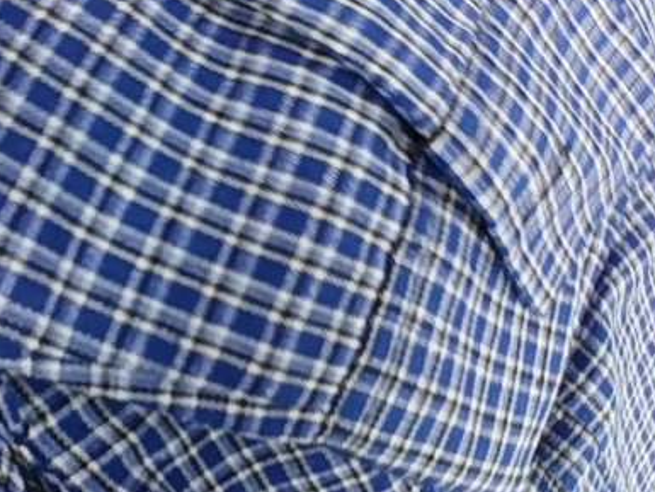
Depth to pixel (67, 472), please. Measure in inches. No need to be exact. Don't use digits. Three inches
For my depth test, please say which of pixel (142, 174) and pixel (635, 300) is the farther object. Pixel (635, 300)
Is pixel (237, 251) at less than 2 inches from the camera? No
